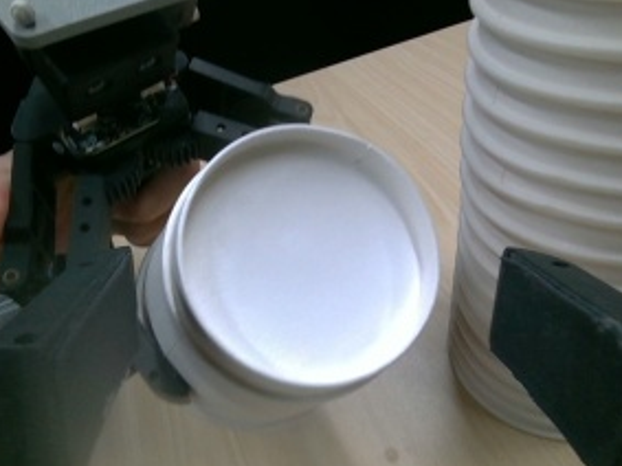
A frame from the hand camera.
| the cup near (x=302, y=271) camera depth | 0.107m |
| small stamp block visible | No |
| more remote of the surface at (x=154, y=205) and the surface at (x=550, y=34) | The surface at (x=154, y=205) |
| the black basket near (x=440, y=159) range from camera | Black basket not found |
